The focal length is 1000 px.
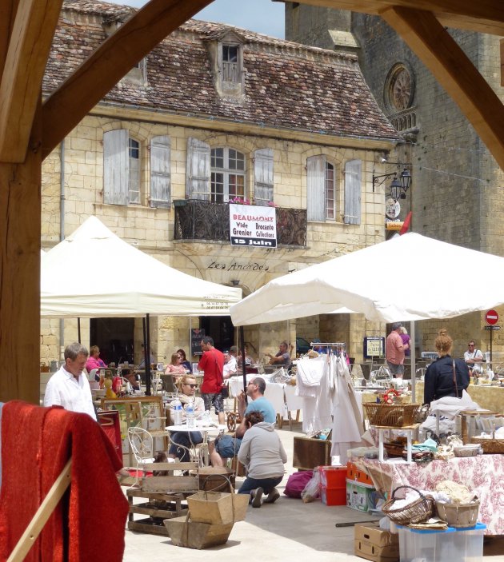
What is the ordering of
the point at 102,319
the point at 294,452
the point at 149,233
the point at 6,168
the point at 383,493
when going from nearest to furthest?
the point at 6,168 → the point at 383,493 → the point at 294,452 → the point at 149,233 → the point at 102,319

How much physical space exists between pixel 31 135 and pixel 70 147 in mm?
18249

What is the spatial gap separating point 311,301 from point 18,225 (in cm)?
472

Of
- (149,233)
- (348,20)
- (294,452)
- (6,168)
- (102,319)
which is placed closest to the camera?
(6,168)

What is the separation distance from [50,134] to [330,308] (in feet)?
22.7

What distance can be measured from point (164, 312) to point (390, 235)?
20.8 m

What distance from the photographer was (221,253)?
24.4 meters

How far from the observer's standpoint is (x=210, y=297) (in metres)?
11.3

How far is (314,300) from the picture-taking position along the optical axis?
904 centimetres

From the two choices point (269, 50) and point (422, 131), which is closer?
point (269, 50)

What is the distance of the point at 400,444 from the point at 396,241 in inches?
90.1

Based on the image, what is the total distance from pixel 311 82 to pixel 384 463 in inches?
801

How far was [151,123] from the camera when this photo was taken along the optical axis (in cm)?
2372

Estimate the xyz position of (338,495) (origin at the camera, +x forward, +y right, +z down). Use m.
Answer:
(9.02, 0.78, 1.94)

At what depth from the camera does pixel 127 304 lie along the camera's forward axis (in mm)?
10562

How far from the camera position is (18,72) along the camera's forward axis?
14.3ft

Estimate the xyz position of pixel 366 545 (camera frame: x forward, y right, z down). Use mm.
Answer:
(7000, 806, 1858)

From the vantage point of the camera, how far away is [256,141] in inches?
989

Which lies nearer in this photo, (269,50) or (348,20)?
(269,50)

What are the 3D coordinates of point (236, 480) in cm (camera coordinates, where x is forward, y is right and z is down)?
(1042, -16, 209)

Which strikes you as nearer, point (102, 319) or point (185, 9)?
point (185, 9)

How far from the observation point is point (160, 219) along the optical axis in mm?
23875

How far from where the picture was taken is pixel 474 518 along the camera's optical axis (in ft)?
21.6
